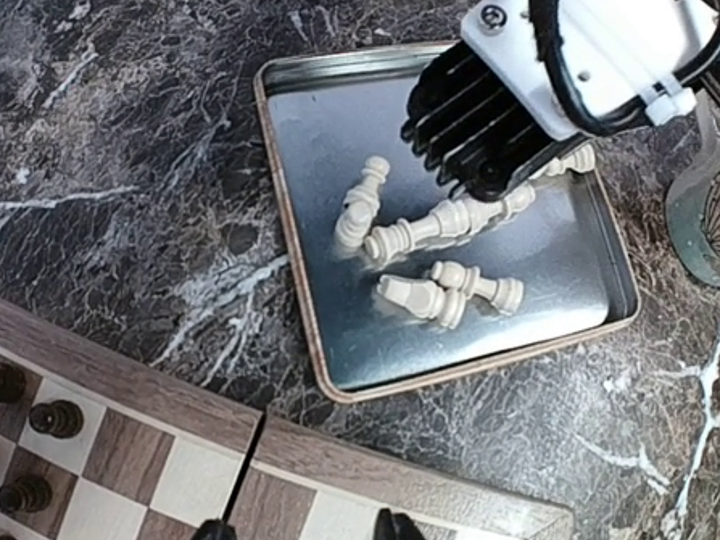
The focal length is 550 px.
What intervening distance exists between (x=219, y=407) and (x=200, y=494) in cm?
3.5

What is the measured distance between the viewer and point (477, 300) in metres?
0.258

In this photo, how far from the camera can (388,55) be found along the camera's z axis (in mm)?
280

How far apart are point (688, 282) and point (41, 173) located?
1.176 ft

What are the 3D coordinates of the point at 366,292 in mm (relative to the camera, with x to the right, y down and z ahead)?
(3, 10, 251)

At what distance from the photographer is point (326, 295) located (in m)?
0.248

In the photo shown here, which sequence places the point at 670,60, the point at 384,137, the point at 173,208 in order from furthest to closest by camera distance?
the point at 384,137 → the point at 173,208 → the point at 670,60

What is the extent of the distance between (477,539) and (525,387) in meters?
0.077

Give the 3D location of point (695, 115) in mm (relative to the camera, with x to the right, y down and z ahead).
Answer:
(234, -102, 325)

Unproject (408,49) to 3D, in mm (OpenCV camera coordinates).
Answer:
(28, -117, 280)

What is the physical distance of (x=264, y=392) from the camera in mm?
233

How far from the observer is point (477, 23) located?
0.116 meters

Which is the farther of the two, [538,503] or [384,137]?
[384,137]

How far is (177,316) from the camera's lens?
0.768ft

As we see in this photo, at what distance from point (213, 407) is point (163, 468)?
0.031 metres

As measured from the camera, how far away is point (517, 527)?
21.1cm

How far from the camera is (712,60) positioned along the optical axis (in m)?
0.112

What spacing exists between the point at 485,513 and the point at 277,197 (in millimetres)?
165

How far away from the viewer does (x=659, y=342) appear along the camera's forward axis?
27.3 centimetres

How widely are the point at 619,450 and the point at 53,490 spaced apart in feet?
0.857

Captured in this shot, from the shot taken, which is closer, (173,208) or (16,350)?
(16,350)

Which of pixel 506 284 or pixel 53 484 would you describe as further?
pixel 506 284

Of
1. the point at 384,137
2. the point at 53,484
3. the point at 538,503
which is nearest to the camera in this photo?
the point at 53,484
